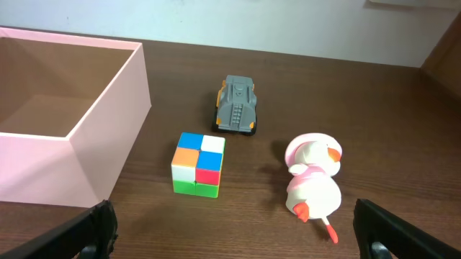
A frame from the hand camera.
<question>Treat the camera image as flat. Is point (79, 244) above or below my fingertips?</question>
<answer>below</answer>
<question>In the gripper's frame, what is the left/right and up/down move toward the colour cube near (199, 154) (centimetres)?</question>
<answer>3.2 centimetres to the left, 5.6 centimetres down</answer>
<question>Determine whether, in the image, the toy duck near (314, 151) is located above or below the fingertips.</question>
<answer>above</answer>
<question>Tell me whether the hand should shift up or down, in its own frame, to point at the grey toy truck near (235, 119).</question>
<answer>down</answer>
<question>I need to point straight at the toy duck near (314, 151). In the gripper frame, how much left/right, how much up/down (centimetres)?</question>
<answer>9.9 centimetres to the right, 6.6 centimetres down</answer>
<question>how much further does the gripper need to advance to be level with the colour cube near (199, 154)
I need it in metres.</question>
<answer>0.141 metres</answer>
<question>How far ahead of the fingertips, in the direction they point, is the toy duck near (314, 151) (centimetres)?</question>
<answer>16.6 centimetres</answer>
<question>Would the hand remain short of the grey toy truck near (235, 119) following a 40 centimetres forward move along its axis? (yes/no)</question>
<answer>no</answer>
